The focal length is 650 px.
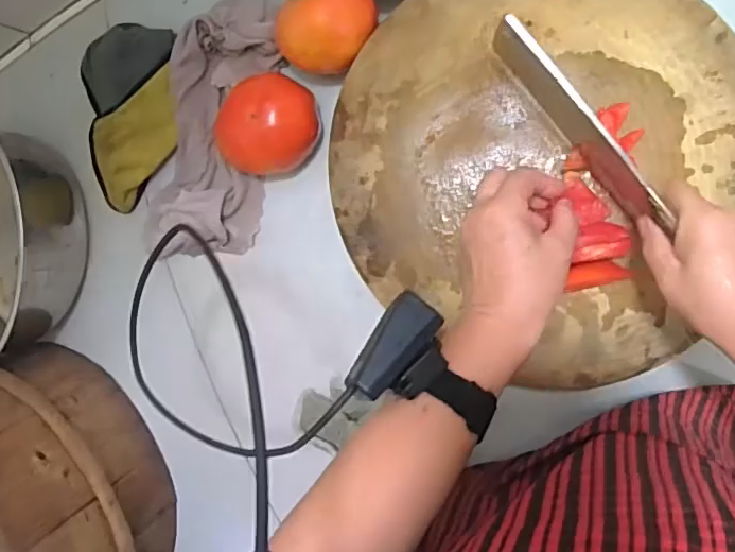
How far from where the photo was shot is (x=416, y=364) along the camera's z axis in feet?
1.292

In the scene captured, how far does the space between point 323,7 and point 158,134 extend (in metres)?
0.210

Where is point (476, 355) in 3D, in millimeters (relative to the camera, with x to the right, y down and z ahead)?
(71, 52, 423)

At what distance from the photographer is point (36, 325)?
60.0 centimetres

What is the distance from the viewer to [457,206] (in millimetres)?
520

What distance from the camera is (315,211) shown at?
0.607m

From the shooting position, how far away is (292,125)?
1.762ft

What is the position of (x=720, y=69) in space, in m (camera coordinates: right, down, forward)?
(0.276, -0.176, 0.458)

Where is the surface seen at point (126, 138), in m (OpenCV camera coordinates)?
(-0.251, -0.133, 0.616)

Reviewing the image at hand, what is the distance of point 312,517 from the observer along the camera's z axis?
362mm

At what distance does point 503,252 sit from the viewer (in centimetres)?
42.8

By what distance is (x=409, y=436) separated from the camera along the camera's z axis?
0.384m

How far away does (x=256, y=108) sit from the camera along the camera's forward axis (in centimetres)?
53.4
